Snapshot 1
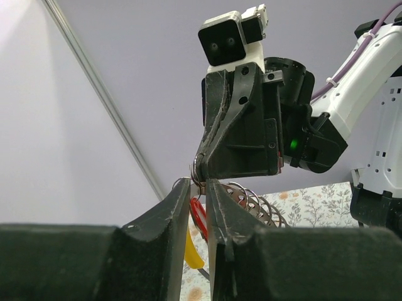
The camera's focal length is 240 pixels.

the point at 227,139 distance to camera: 177 millimetres.
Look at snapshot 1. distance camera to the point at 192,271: 653 millimetres.
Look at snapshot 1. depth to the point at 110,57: 871 millimetres.
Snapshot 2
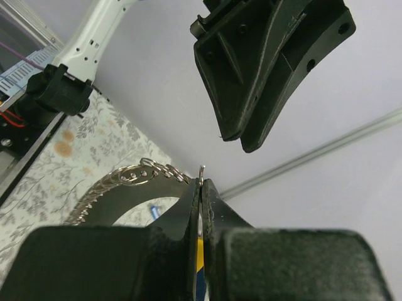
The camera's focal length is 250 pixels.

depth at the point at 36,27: 626 millimetres.
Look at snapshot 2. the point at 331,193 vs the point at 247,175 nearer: The point at 331,193.
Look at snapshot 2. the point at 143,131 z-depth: 887 millimetres.
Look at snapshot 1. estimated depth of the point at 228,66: 241 millimetres.
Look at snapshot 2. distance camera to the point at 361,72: 763 millimetres.
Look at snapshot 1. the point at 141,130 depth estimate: 970 millimetres.
